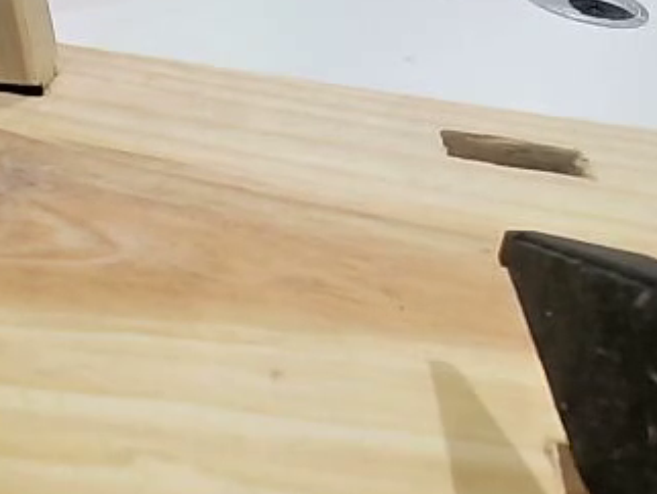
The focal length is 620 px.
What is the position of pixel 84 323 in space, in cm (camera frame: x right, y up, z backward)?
(-4.3, -1.4, -10.6)

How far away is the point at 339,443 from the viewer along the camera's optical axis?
4.04 inches

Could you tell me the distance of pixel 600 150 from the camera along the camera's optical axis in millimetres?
188

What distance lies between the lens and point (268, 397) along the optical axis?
10.5cm

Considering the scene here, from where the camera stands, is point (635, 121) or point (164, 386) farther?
point (635, 121)

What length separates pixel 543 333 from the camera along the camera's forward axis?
93mm

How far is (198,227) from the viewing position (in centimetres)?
13.0

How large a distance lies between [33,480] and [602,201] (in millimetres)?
144

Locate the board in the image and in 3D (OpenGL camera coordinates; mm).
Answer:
(235, 290), at (-18, -9, -119)

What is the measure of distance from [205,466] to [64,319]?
0.036m

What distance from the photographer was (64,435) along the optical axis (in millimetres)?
92

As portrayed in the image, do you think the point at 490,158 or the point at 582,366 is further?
the point at 490,158

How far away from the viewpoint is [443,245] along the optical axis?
0.467 feet

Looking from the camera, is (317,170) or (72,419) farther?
(317,170)

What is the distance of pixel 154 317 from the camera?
11.1 centimetres

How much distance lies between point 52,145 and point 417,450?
0.340ft

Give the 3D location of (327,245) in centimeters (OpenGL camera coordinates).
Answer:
(0.0, 0.0, -13.4)

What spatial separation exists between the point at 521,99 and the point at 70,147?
0.169m
